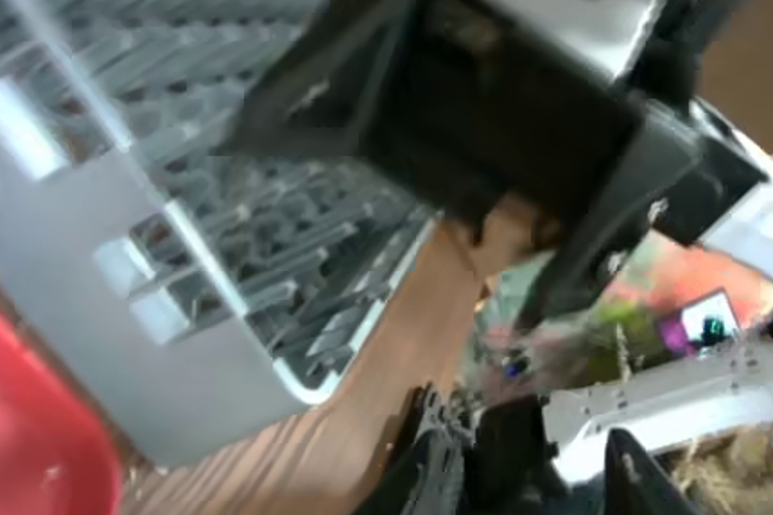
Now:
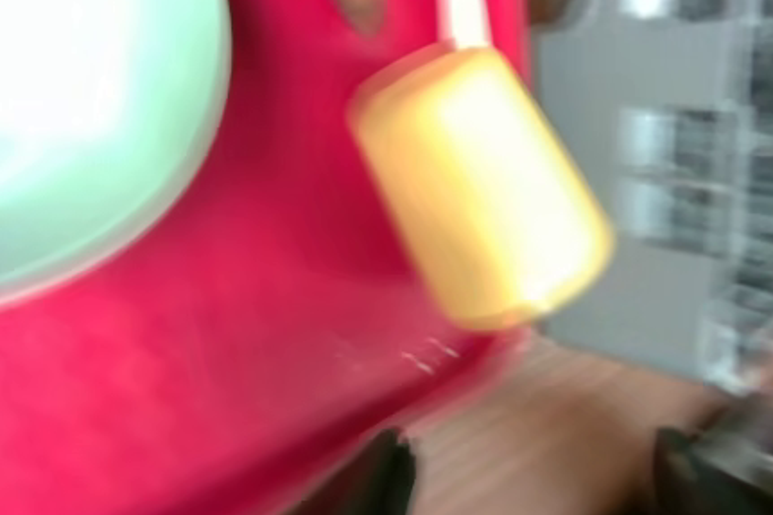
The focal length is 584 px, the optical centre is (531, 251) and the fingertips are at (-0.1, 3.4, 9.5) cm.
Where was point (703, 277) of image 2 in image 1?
[236, 336]
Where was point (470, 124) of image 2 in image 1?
out of view
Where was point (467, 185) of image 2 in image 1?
out of view
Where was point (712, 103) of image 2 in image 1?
[153, 208]
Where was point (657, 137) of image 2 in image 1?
[125, 256]
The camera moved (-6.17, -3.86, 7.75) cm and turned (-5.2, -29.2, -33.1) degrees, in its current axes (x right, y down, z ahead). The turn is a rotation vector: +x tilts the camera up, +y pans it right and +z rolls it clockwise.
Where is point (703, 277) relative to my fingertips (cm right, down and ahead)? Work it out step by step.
Same point in image 1: (236, 336)
Lens distortion: small
Corrected for the turn = (236, 336) rotated by (5.2, 29.2, 33.1) degrees = (557, 202)
Parallax in x = 557 - 703 = -146 px
Pixels from centre = 557 - 531 = 26 px
Depth = (focal length * move right - pixels from centre * move ahead) / parallax = (584 * (-6.17) - 26 * 7.75) / (-146) = (-3603.28 - 201.5) / (-146) = -3804.78 / (-146) = 26.1 cm
Right of the camera = (x - centre x) * depth / focal length = (703 - 531) * 26.1 / 584 = 7.7 cm
Down from the camera = (y - centre y) * depth / focal length = (277 - 251) * 26.1 / 584 = 1.2 cm
From the fingertips = (right, down, depth) - fingertips = (7.7, 1.2, 26.1) - (-0.1, 3.4, 9.5) = (7.8, -2.2, 16.6) cm
Between the fingers? no
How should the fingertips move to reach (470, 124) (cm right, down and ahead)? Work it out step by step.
Same point in image 1: out of view, so can't triangulate
Estimated depth: about 16.3 cm
Right of the camera = (x - centre x) * depth / focal length = (470 - 531) * 16.3 / 584 = -1.7 cm
Down from the camera = (y - centre y) * depth / focal length = (124 - 251) * 16.3 / 584 = -3.5 cm
From the fingertips = (right, down, depth) - fingertips = (-1.7, -3.5, 16.3) - (-0.1, 3.4, 9.5) = (-1.6, -6.9, 6.8) cm
Between the fingers? no
